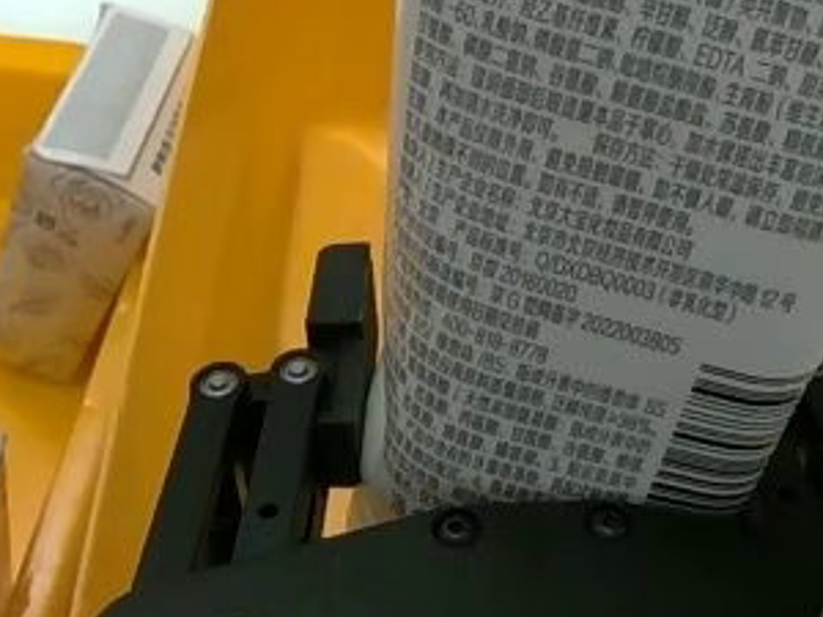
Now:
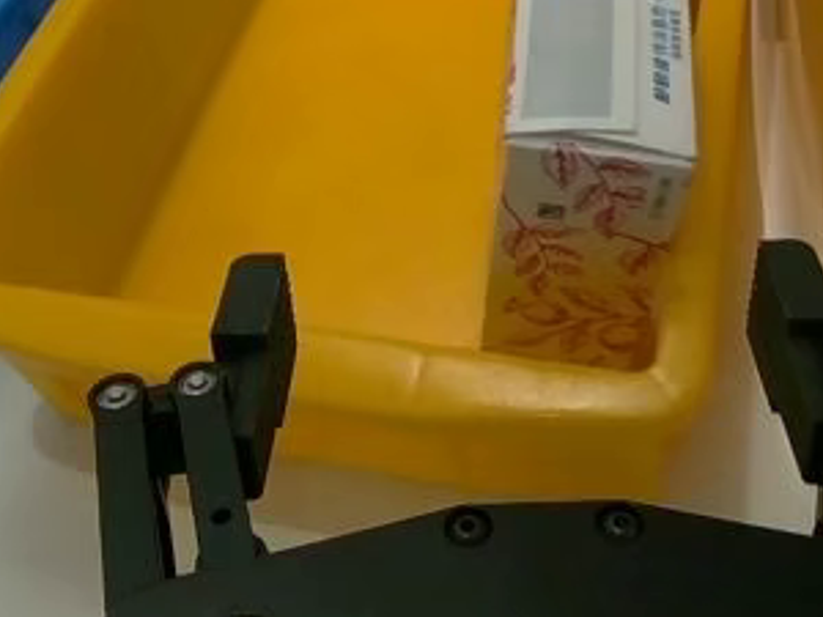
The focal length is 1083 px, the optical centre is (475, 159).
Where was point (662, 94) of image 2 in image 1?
out of view
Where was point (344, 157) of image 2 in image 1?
out of view
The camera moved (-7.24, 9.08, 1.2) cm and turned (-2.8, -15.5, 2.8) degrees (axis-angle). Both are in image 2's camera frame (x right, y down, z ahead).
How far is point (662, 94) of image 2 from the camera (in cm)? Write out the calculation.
In image 1: out of view, so can't triangulate
Depth ≈ 18.9 cm
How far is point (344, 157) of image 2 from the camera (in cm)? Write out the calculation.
In image 1: out of view, so can't triangulate
Depth ≈ 31.7 cm
